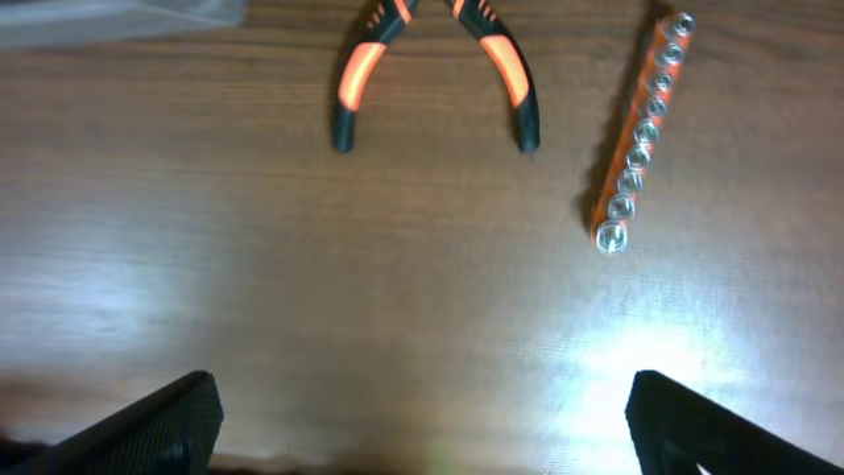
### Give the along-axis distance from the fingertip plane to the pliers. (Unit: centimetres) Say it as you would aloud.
Seventeen centimetres.

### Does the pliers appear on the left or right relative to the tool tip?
Left.

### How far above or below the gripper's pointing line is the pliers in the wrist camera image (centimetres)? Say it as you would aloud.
Seven centimetres up.

